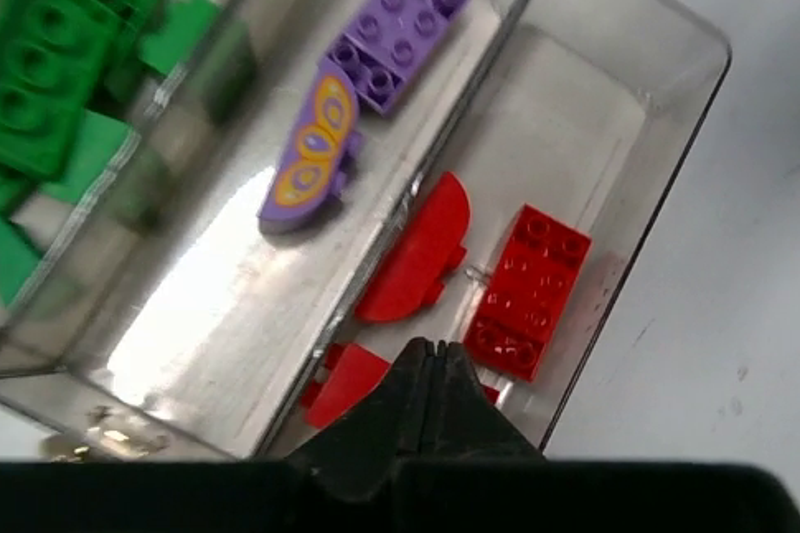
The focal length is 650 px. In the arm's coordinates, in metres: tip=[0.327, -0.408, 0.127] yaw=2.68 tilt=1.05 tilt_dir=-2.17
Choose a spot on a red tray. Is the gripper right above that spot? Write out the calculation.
Red tray: pixel (658, 195)
Going straight down, the gripper lands at: (383, 366)
Gap right in the image ≈ 0.091 m
Gap up in the image ≈ 0.061 m
Image right, in the arm's axes = (cos(yaw), sin(yaw)) = (cos(2.68), sin(2.68)) = (-0.895, 0.445)
Image up, in the arm's axes = (-sin(yaw), cos(yaw)) = (-0.445, -0.895)
Move = gap right * image right + gap up * image up = 0.091 * (-0.895, 0.445) + 0.061 * (-0.445, -0.895) = (-0.109, -0.014) m
Goal = tip + move = (0.327, -0.408) + (-0.109, -0.014) = (0.218, -0.422) m
Length of the move = sqrt((-0.109)^2 + (-0.014)^2) = 0.110 m
Lined up (within 0.02 m)? 0.110 >= 0.02, so no
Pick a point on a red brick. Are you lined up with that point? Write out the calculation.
Red brick: pixel (527, 291)
Going straight down, the gripper lands at: (383, 366)
Gap right in the image ≈ 0.052 m
Gap up in the image ≈ 0.029 m
Image right, in the arm's axes = (cos(yaw), sin(yaw)) = (cos(2.68), sin(2.68)) = (-0.895, 0.445)
Image up, in the arm's axes = (-sin(yaw), cos(yaw)) = (-0.445, -0.895)
Move = gap right * image right + gap up * image up = 0.052 * (-0.895, 0.445) + 0.029 * (-0.445, -0.895) = (-0.059, -0.003) m
Goal = tip + move = (0.327, -0.408) + (-0.059, -0.003) = (0.268, -0.411) m
Length of the move = sqrt((-0.059)^2 + (-0.003)^2) = 0.059 m
Lined up (within 0.02 m)? 0.059 >= 0.02, so no
